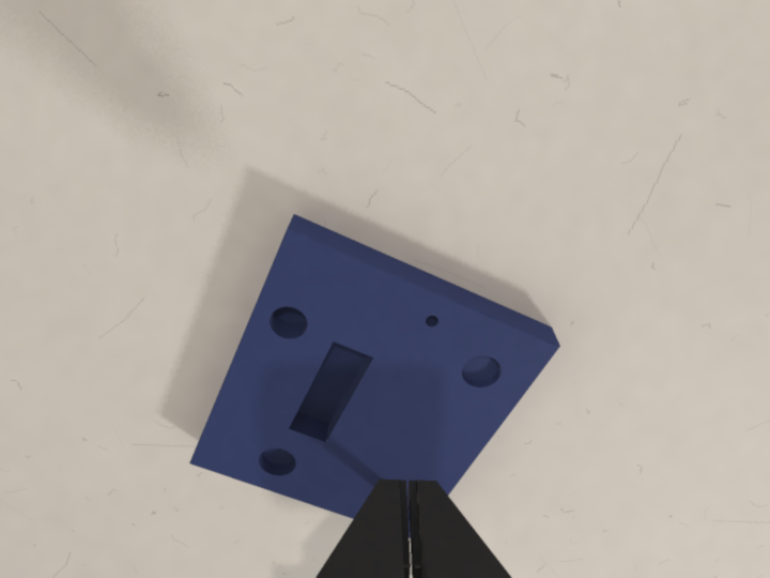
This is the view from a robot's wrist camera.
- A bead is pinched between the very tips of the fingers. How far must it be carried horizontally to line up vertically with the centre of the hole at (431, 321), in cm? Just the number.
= 2.6
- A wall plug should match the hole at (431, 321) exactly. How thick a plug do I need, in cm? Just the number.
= 0.5
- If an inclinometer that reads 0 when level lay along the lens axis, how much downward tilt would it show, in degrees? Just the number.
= 62
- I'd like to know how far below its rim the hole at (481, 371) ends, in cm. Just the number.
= 0.4
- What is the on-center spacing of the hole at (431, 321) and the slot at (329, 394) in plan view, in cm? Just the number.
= 5.1
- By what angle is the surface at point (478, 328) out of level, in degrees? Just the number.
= 0
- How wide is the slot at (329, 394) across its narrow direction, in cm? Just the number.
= 1.6
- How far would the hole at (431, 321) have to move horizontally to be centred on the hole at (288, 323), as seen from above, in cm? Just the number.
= 5.1
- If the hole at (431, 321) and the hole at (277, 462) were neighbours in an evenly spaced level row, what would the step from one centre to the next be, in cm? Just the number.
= 9.2
